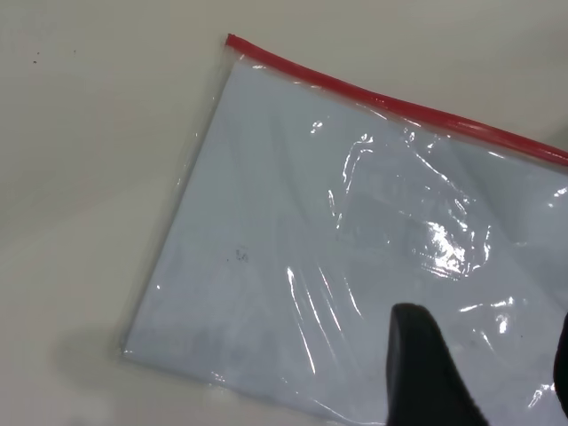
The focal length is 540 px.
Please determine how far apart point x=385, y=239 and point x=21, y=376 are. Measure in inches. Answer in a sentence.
The Euclidean distance from point x=385, y=239 to point x=21, y=376 measures 9.6 inches.
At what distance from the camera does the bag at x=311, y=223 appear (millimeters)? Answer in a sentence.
The range from the camera to the bag at x=311, y=223 is 376 millimeters.
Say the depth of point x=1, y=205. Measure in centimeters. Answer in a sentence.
From the lens, point x=1, y=205 is about 33.9 centimeters away.
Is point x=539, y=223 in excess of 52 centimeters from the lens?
no
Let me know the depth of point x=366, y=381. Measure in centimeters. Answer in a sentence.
Point x=366, y=381 is at a depth of 35.7 centimeters.
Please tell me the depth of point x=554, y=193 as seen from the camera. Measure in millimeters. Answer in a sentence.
The depth of point x=554, y=193 is 400 millimeters.
